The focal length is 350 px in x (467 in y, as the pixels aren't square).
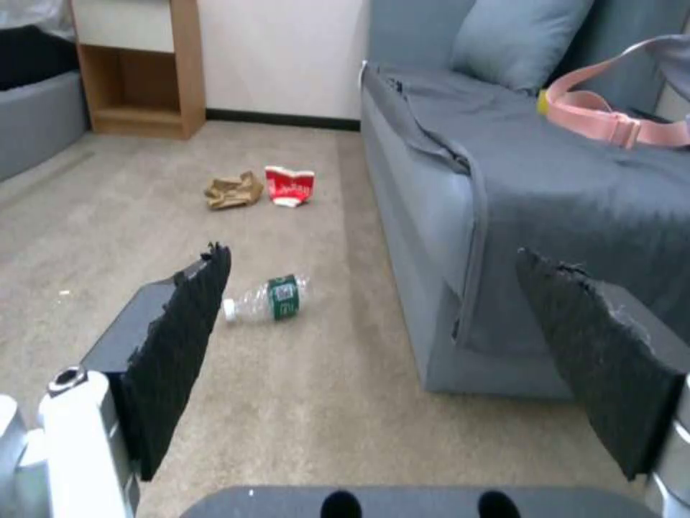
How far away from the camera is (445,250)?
502mm

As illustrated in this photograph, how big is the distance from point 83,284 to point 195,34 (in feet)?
4.01

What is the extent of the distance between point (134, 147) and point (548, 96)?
150.4 cm

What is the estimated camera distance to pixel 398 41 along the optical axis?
5.377 ft

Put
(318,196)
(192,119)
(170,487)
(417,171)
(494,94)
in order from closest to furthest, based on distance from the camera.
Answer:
1. (170,487)
2. (417,171)
3. (494,94)
4. (318,196)
5. (192,119)

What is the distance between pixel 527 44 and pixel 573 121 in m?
0.45

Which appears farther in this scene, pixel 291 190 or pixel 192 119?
pixel 192 119

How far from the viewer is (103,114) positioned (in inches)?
59.92

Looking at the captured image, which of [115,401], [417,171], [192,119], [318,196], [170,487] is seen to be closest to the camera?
[115,401]

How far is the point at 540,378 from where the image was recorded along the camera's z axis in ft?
2.02

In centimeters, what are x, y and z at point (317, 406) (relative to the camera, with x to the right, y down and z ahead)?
(-5.0, 18.8, 59.7)

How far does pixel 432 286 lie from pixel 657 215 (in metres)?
0.31

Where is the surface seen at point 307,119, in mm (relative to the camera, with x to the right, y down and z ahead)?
(-213, -576, 1905)

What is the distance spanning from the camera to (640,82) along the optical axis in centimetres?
97.0

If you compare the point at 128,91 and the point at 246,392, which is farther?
the point at 128,91

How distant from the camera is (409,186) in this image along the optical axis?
641 mm

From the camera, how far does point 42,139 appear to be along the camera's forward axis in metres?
1.24

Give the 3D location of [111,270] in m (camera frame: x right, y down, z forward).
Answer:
(-0.554, 0.020, 0.818)

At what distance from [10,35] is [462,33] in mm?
1664

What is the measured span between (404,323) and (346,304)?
5.36 inches

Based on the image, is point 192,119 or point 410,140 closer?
point 410,140

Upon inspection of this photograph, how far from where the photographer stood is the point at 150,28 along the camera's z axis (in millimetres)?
1404

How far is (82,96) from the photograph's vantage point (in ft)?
4.82
